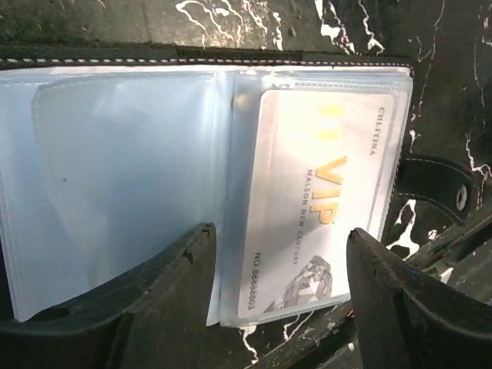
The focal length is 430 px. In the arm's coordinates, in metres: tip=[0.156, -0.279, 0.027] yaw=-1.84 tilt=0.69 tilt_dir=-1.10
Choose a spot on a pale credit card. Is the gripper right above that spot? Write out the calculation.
Pale credit card: pixel (326, 148)
Spot straight below the gripper: (273, 229)
Error right in the picture ≈ 0.022 m
Error up in the picture ≈ 0.027 m
Picture right, in the arm's axes = (cos(yaw), sin(yaw)) = (cos(-1.84), sin(-1.84)) = (-0.266, -0.964)
Picture up, in the arm's axes = (-sin(yaw), cos(yaw)) = (0.964, -0.266)
Move = error right × picture right + error up × picture up = 0.022 × (-0.266, -0.964) + 0.027 × (0.964, -0.266) = (0.020, -0.028) m
New position = tip + move = (0.156, -0.279) + (0.020, -0.028) = (0.176, -0.307) m
Length of the move = √(0.020² + (-0.028)²) = 0.034 m
Lined up (within 0.02 m)? 0.034 ≥ 0.02, so no
